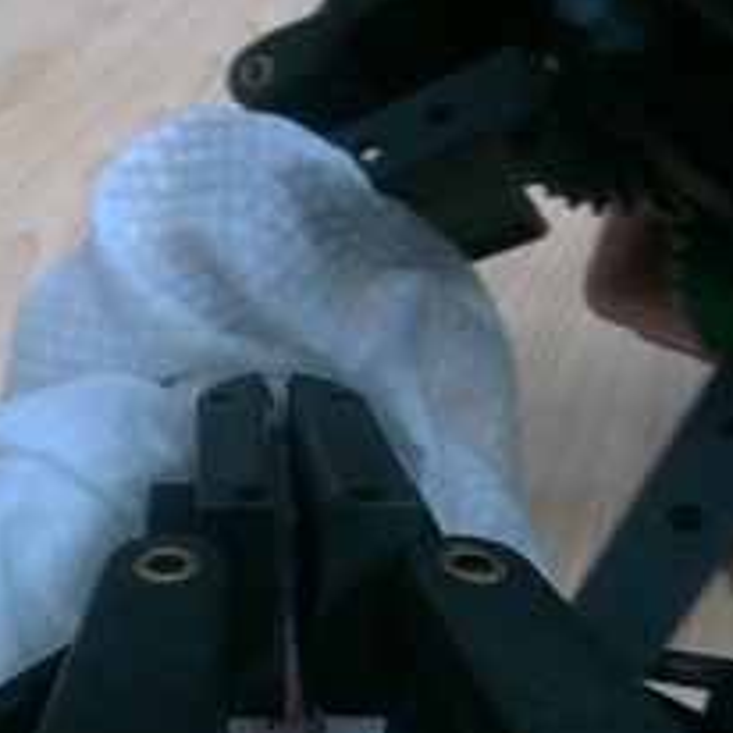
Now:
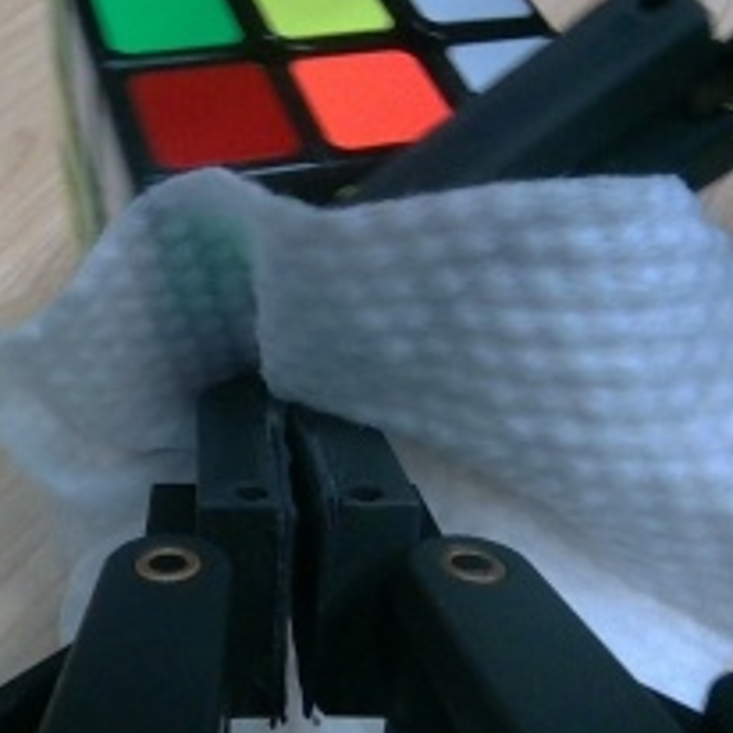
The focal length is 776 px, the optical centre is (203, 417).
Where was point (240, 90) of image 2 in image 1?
moved
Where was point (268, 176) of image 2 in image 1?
moved
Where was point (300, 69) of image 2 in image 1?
moved
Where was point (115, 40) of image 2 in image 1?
moved
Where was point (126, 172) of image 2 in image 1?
moved
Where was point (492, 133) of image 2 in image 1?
moved
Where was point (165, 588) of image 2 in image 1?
on the gripper
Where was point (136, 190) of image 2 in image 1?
moved
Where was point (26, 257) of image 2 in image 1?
out of view
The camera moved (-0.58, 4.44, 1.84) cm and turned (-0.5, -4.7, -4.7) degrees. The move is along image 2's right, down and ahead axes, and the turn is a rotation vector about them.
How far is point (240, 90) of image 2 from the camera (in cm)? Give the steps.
Same point in image 1: it moved, so can't triangulate
Depth ≈ 8.1 cm
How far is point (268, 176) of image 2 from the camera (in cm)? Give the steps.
Same point in image 1: it moved, so can't triangulate
Depth ≈ 7.7 cm
